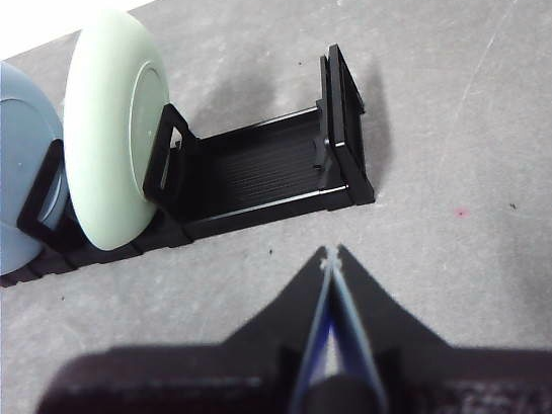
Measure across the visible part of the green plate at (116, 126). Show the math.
Physical size ~ 18.3 cm
Opposite edges: (98, 248), (127, 13)
Size in the image = sqrt((127 - 98)**2 + (248 - 13)**2) = 237 px
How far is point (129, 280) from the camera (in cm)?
42.4
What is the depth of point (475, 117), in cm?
39.6
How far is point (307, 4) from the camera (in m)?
0.60
